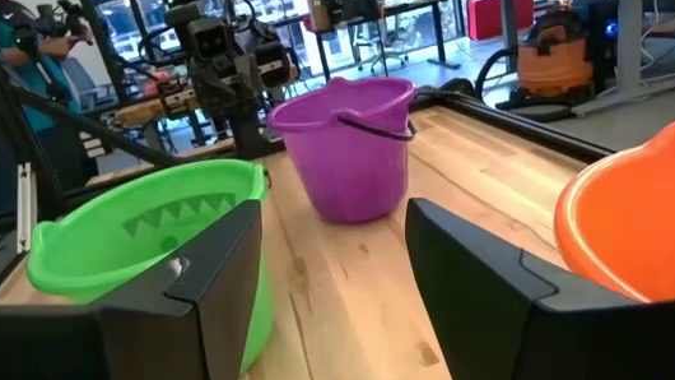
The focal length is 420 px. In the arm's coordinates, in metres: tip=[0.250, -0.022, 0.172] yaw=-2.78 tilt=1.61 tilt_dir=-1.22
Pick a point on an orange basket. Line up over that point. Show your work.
Orange basket: pixel (636, 203)
Where the gripper would land: below the picture
Offset right in the picture ≈ 0.139 m
Offset up in the picture ≈ 0.085 m
Picture right, in the arm's axes = (cos(yaw), sin(yaw)) = (cos(-2.78), sin(-2.78)) = (-0.935, -0.354)
Picture up, in the arm's axes = (-sin(yaw), cos(yaw)) = (0.354, -0.935)
Move = offset right × picture right + offset up × picture up = 0.139 × (-0.935, -0.354) + 0.085 × (0.354, -0.935) = (-0.100, -0.129) m
Goal = tip + move = (0.250, -0.022) + (-0.100, -0.129) = (0.150, -0.151) m
Distance to move = √((-0.100)² + (-0.129)²) = 0.163 m
Lined up before moving (within 0.02 m)? 0.163 ≥ 0.02, so no
